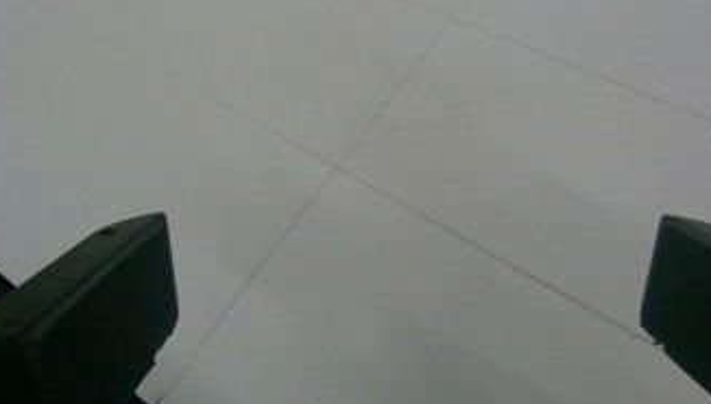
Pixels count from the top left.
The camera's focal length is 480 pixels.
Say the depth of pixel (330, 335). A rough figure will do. ~17 centimetres.
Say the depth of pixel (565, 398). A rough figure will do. ~15 centimetres.
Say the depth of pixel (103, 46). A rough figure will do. ~24 centimetres.
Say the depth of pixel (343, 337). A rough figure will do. ~17 centimetres.
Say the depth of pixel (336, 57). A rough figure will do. ~22 centimetres.
